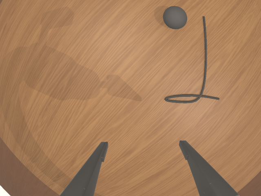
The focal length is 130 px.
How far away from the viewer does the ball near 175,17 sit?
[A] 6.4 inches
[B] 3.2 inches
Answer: [A]
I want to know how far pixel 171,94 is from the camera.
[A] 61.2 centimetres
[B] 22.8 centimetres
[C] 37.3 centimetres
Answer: [B]
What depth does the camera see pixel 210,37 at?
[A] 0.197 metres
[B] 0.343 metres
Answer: [A]
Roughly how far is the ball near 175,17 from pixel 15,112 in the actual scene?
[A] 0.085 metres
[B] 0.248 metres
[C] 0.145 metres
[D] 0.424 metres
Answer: [D]
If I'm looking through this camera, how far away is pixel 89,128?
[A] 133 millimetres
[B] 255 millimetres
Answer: [B]
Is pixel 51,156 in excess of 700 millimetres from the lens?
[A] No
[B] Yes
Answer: [A]
